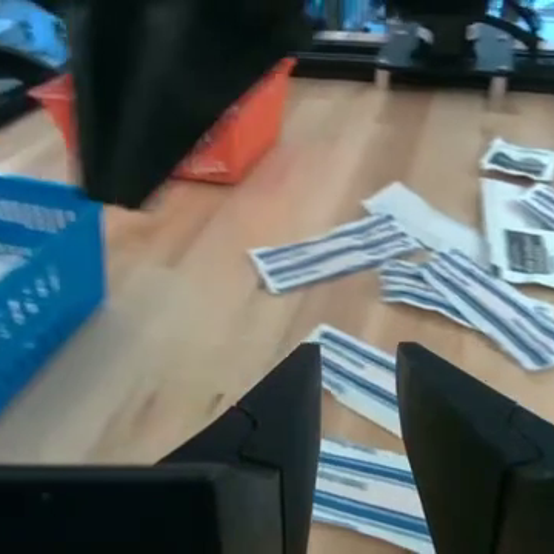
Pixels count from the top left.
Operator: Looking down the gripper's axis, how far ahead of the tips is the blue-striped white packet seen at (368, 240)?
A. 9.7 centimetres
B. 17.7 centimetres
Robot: B. 17.7 centimetres
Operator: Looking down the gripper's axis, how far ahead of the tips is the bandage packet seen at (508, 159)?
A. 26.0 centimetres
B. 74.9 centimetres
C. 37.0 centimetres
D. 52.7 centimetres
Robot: A. 26.0 centimetres
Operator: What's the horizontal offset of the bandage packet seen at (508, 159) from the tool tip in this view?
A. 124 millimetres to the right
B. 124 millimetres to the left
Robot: A. 124 millimetres to the right
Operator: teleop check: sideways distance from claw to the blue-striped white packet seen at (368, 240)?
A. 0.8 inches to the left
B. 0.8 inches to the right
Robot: B. 0.8 inches to the right
